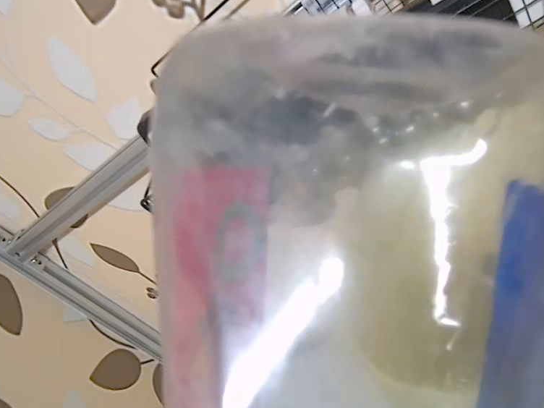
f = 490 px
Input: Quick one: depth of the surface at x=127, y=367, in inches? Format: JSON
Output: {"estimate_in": 36.8}
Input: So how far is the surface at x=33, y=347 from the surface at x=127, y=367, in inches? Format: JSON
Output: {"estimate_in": 6.5}
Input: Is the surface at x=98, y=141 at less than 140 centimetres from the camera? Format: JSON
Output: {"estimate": true}
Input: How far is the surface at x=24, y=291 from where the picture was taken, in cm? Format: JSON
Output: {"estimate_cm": 86.4}
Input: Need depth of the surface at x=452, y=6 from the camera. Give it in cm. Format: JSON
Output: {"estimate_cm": 29.9}
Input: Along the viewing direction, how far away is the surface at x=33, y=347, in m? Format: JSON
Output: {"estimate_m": 0.839}
